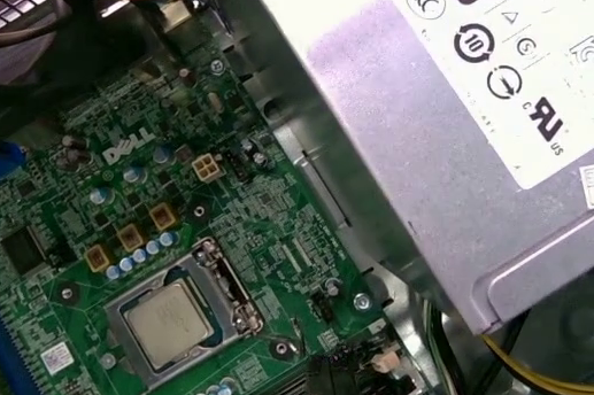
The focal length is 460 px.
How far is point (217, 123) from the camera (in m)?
0.221
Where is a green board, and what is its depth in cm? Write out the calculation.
Position in the image: (262, 217)
Edge pixels: (13, 335), (298, 179)
Size in the image = √((298 - 13)² + (335 - 179)²) = 325 px
Actual size ≈ 15.7 cm
Depth = focal length × actual size / size in the image = 460 × 15.7 / 325 = 22.2 cm
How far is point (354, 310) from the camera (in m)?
0.212
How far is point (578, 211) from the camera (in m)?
0.073
